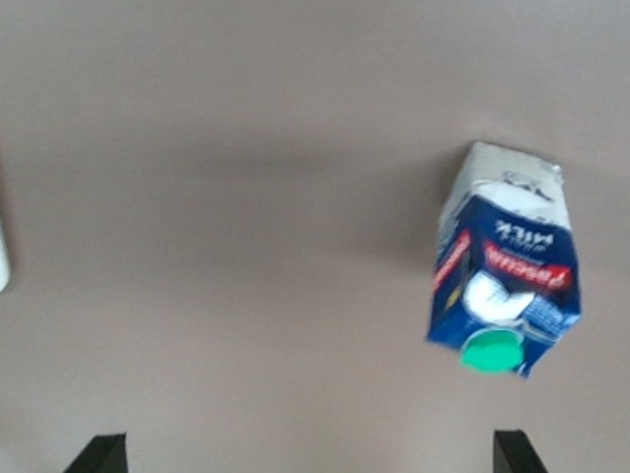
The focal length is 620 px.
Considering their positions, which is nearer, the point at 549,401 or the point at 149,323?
the point at 549,401

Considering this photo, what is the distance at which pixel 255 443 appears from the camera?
2.244 feet

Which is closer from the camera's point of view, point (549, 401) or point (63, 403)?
point (549, 401)

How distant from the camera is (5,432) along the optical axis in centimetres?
74.8

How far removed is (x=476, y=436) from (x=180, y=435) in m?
0.321

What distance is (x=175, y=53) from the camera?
1.694ft

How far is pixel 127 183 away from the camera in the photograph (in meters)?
0.577

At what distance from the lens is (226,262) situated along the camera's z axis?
1.946ft

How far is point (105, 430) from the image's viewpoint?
2.356ft

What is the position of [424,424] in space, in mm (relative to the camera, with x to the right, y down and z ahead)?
(112, 191, 633)

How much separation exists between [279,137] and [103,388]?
0.358m

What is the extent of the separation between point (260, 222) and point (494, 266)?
269 mm

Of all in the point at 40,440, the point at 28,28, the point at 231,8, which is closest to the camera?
the point at 231,8

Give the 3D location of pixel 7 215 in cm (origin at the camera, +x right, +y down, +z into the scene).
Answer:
(-29.7, -2.1, 61.6)

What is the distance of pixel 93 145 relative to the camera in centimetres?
56.6

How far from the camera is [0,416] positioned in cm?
73.8

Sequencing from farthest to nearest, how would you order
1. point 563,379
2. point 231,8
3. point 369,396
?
point 369,396 > point 563,379 > point 231,8

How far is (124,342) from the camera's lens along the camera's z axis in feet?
2.158

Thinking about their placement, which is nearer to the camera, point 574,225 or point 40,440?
point 574,225

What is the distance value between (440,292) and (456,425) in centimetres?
29.7

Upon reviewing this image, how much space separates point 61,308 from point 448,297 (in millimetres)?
446

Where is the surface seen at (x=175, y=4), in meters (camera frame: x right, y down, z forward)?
(-0.112, -0.187, 0.499)

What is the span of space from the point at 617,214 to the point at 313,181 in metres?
0.259
